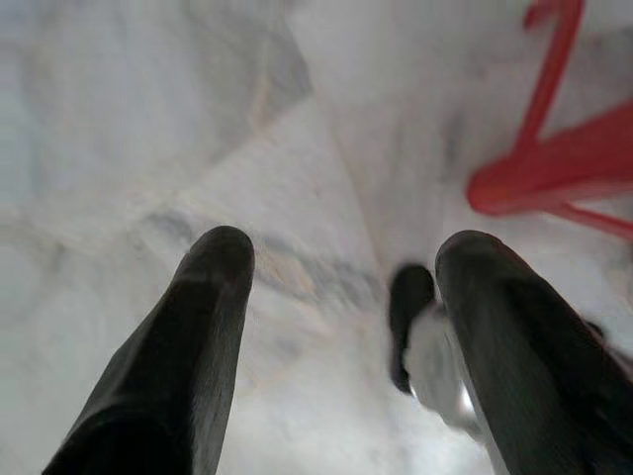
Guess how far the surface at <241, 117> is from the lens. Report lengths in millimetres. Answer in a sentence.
I'd say 641 millimetres.

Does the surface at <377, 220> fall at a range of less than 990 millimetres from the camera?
Yes

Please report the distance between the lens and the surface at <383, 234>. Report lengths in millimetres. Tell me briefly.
Depth: 638 millimetres.

